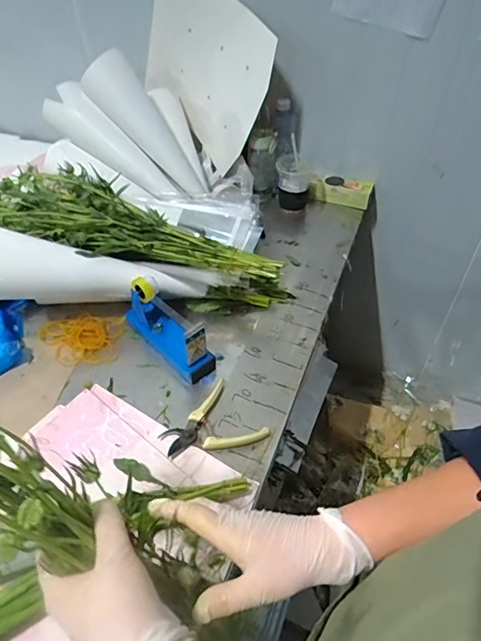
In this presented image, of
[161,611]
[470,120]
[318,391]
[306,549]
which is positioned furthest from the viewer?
[318,391]

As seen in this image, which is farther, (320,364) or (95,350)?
(320,364)

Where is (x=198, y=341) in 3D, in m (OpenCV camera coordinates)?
(-0.069, 0.034, 0.749)

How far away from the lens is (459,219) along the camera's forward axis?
3.362 ft

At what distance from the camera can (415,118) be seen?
856mm

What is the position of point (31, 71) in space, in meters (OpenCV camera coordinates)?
(-0.570, -0.682, 1.235)

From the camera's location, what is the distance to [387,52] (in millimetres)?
760

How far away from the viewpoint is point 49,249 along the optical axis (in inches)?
30.56

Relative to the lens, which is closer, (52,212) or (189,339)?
(189,339)

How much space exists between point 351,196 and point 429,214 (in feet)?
0.63

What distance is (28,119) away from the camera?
134.5 cm

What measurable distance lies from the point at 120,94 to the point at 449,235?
80.5 cm

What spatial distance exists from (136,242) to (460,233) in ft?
2.43

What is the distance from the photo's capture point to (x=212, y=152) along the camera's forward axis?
1095mm

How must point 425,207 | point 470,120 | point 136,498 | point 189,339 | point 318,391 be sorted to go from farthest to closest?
point 318,391
point 425,207
point 470,120
point 189,339
point 136,498

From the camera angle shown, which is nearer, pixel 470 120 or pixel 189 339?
pixel 189 339

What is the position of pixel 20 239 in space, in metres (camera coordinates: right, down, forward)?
(-0.369, -0.135, 0.757)

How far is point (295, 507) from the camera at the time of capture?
1.24m

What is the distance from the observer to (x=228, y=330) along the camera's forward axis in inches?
35.29

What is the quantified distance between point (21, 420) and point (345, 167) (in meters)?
0.85

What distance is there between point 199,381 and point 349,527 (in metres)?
0.47

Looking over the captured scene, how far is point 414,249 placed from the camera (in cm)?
113.5

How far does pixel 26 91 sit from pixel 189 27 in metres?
0.58
